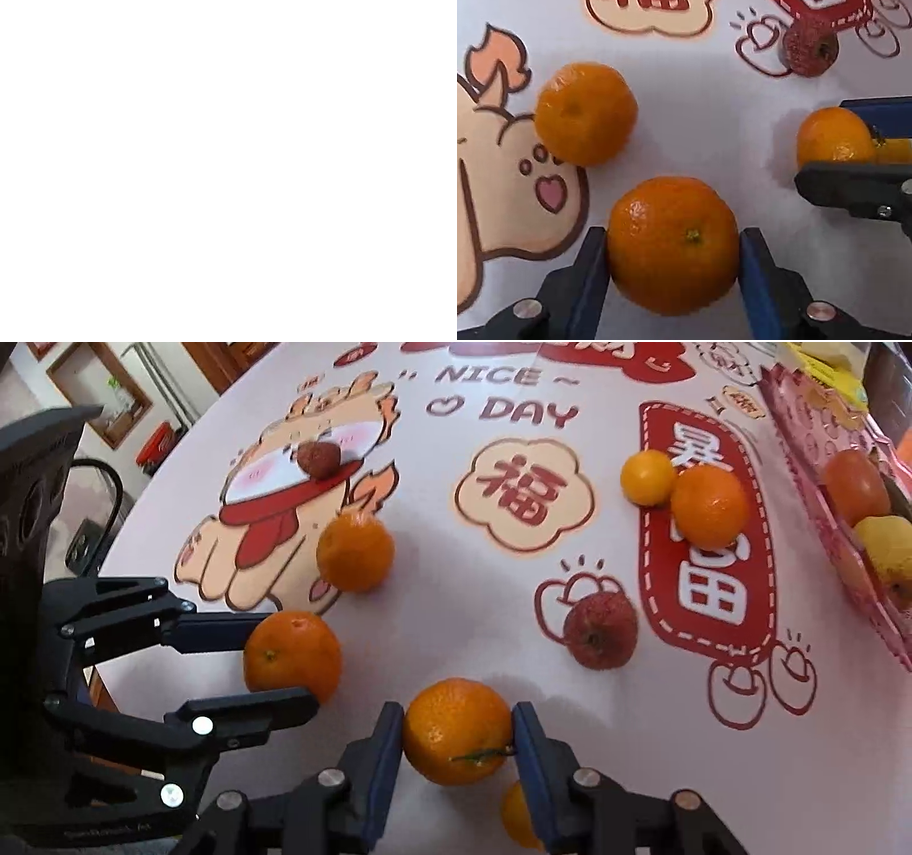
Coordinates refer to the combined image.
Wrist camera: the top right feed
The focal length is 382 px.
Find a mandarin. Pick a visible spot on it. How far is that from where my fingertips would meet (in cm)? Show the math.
Where the fingertips would meet: pixel (667, 242), depth ≈ 13.1 cm
Mandarin: pixel (673, 243), depth ≈ 10.4 cm
Ahead = object depth − fingertip depth = 10.4 − 13.1 = -2.7 cm
Right of the fingertips ≈ 0.2 cm
Down from the fingertips ≈ -0.7 cm
Total distance = √(ahead² + right² + down²) = √((-2.7)² + 0.2² + (-0.7)²) = 2.8 cm
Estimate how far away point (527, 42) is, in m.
0.183
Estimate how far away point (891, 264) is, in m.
0.165
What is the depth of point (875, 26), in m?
0.232
